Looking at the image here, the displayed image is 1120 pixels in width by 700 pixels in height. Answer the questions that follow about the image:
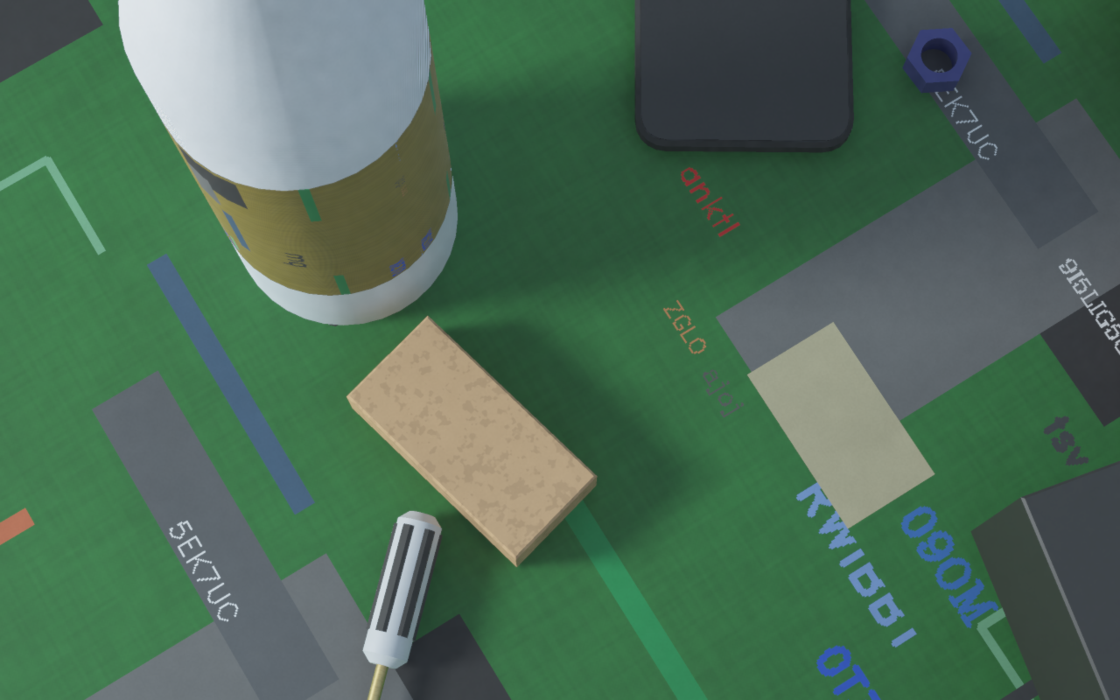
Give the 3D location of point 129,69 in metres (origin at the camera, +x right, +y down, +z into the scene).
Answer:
(-0.149, -0.097, 0.697)

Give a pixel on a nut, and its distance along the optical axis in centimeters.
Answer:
(945, 45), 69.3 centimeters

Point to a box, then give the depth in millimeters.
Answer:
(472,441), 647 millimeters

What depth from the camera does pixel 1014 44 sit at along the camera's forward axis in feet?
2.29

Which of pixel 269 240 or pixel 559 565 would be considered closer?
pixel 269 240

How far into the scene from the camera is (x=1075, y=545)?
585mm

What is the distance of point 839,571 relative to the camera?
0.66 meters

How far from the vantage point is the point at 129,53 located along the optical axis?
498 millimetres

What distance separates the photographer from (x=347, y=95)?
1.608ft

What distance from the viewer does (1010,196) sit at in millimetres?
687

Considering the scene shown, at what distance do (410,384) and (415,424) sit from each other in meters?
0.01

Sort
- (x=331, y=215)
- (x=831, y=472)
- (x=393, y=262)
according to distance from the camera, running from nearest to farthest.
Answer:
(x=331, y=215) → (x=393, y=262) → (x=831, y=472)

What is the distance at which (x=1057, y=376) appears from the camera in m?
0.67

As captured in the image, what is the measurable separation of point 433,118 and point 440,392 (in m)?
0.12

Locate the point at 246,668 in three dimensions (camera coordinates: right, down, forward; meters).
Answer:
(-0.102, 0.103, 0.651)

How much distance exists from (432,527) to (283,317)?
91 mm

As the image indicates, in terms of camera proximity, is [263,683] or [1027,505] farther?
[263,683]

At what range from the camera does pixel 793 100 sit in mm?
686

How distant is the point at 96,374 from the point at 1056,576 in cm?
31.7
